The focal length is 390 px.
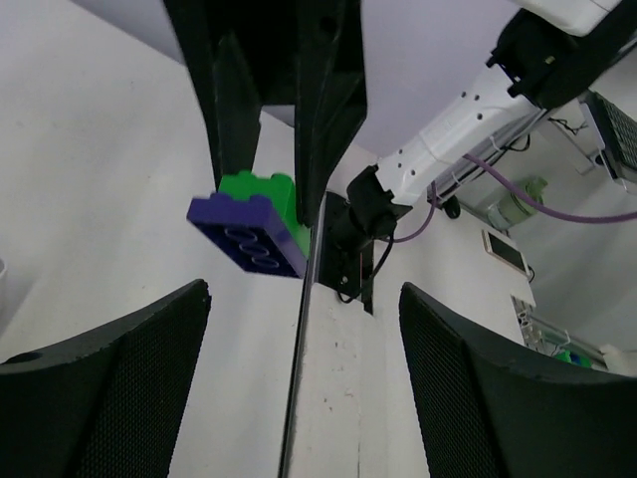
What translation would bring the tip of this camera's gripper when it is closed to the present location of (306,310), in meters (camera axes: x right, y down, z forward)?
(-0.009, 0.077, 0.389)

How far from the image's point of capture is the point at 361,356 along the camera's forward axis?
545 mm

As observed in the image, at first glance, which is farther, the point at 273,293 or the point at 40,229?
the point at 273,293

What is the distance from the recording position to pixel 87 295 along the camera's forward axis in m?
0.396

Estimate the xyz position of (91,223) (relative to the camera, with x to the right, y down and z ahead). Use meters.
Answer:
(-0.257, -0.020, 0.439)

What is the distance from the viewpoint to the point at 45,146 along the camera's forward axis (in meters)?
0.460

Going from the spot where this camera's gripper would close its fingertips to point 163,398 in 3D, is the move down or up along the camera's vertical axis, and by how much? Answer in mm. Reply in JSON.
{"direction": "down", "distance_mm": 26}

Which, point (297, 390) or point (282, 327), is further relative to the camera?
point (282, 327)

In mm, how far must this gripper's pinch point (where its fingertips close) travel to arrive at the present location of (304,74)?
83

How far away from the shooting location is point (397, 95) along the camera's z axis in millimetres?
752

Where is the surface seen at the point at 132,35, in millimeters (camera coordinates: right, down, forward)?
(-328, -367, 686)

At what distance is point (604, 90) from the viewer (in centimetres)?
72.1

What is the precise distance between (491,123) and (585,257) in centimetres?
92.7

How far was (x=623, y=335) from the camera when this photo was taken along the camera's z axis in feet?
4.213

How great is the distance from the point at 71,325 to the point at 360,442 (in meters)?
0.350

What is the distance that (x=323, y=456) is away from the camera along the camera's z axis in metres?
0.434

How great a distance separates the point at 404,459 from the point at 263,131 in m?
0.566

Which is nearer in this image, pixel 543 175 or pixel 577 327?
pixel 543 175

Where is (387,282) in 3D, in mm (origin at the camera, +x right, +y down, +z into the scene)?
(121, 70, 671)

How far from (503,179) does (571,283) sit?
0.766 m

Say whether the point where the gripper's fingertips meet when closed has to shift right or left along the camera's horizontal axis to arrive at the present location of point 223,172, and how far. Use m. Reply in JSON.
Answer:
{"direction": "left", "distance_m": 0.035}

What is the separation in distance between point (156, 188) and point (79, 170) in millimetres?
90

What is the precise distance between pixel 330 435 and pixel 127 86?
0.570m

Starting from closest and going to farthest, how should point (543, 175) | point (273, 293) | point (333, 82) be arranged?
1. point (333, 82)
2. point (273, 293)
3. point (543, 175)

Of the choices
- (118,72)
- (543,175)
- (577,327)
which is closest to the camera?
(118,72)

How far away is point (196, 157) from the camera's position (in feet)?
1.915

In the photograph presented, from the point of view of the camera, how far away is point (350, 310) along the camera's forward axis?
580 mm
